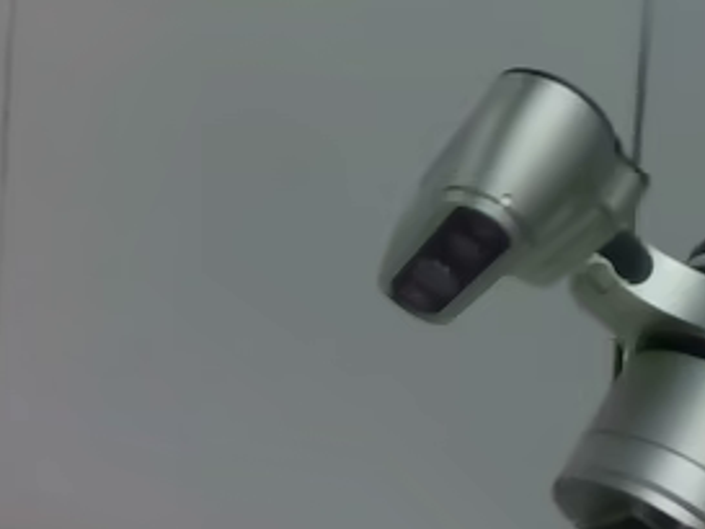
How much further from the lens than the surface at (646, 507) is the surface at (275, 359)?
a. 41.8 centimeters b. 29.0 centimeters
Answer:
a
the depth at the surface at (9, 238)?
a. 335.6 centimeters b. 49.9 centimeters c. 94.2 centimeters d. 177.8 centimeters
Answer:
c
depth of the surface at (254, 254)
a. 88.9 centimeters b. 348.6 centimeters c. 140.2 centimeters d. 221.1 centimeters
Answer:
a
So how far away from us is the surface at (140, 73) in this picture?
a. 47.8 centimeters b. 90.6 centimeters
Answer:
b
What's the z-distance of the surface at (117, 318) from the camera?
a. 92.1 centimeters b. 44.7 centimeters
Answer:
a
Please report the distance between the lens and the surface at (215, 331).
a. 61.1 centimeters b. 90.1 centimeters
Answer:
b
